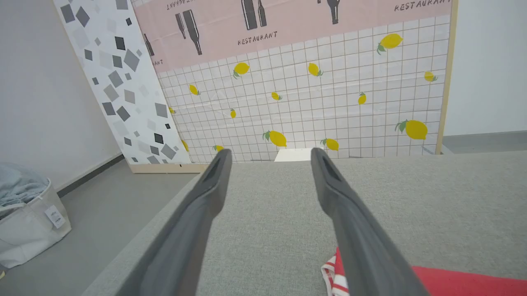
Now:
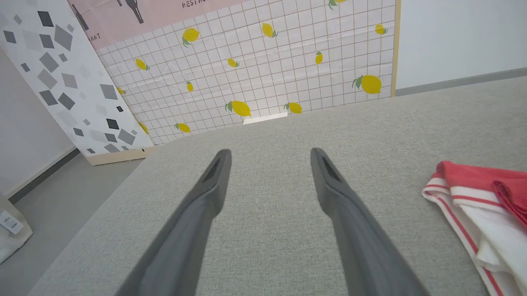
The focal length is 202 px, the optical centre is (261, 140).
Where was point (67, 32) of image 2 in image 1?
[135, 56]
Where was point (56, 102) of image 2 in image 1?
[114, 113]
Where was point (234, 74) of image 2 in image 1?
[275, 106]
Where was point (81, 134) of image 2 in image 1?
[130, 143]
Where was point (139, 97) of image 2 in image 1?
[186, 117]
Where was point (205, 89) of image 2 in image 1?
[246, 117]
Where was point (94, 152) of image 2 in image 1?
[137, 161]
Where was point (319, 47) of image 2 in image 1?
[363, 88]
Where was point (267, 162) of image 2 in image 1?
[311, 210]
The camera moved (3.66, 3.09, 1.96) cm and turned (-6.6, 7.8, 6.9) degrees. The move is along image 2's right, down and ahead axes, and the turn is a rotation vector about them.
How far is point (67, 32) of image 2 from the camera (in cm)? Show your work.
In image 1: (135, 56)
Lens distortion: too large to triangulate
Depth ≈ 86.9 cm
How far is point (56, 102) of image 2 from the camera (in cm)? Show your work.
In image 1: (114, 113)
Lens distortion: too large to triangulate
Depth ≈ 110.6 cm
